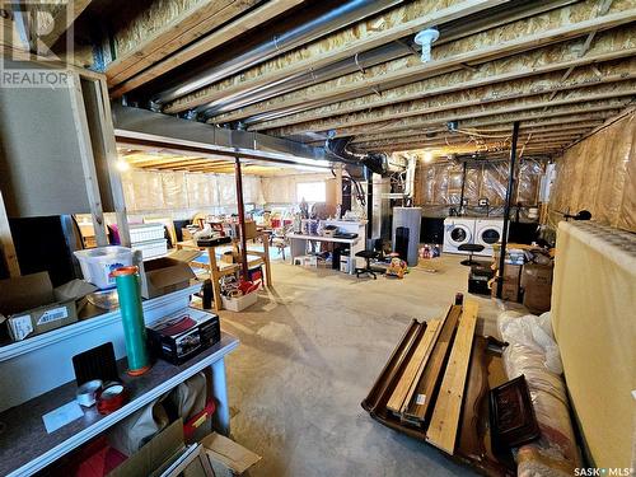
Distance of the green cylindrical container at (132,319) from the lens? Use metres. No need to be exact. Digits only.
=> 1.33
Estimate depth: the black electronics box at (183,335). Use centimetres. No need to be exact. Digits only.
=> 144
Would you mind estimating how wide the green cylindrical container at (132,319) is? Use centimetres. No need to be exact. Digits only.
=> 9
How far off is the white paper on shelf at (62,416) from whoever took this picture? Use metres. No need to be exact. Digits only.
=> 1.18
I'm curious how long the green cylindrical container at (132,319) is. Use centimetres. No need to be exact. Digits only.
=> 46
